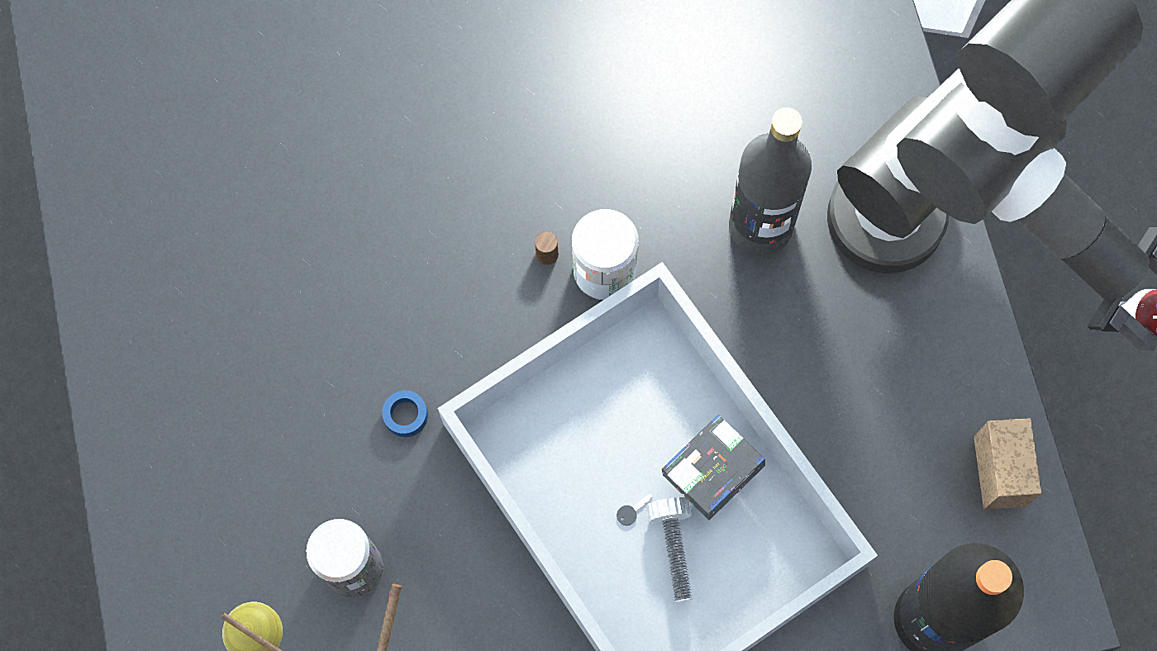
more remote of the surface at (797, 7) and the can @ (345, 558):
The surface at (797, 7)
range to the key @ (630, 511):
191 cm
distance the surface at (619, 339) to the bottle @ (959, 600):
53 cm
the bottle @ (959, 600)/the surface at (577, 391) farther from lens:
The surface at (577, 391)
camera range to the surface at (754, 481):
192 cm
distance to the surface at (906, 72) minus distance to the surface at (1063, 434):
-79 cm
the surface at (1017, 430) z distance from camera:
186 cm
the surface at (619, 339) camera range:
197 cm
